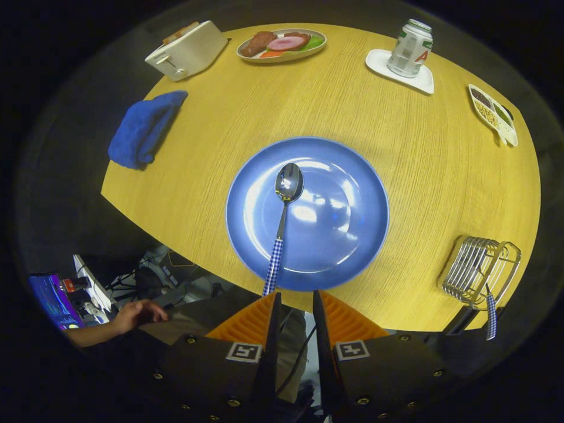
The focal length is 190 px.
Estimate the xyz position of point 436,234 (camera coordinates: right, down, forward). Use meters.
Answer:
(0.220, 0.035, 0.210)

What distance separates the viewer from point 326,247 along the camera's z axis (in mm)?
240

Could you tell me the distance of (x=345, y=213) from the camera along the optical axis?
0.235 metres

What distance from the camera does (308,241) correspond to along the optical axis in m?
0.246

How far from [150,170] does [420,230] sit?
506 mm

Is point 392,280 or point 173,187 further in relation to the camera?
point 173,187

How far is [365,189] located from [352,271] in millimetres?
118

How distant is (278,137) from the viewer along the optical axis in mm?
267

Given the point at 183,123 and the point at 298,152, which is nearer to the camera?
the point at 298,152

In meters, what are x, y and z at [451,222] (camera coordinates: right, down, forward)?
(0.249, 0.015, 0.203)

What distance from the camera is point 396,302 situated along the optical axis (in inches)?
8.65

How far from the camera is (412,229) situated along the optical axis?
8.65 inches

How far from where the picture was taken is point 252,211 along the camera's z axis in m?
0.258

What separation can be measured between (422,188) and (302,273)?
21.6cm

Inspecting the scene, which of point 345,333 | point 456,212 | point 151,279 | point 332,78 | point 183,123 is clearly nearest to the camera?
point 345,333

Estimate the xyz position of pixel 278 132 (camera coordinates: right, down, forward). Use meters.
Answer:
(-0.007, -0.136, 0.268)

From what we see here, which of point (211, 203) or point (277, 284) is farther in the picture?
point (211, 203)

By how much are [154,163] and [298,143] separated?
1.006 ft

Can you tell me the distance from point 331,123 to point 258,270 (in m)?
0.256

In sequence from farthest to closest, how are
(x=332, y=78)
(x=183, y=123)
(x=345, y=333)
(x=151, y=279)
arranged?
(x=151, y=279) > (x=183, y=123) > (x=332, y=78) > (x=345, y=333)

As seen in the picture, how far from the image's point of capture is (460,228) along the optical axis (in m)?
0.198

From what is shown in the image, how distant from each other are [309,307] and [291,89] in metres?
0.403

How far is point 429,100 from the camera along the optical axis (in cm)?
20.9
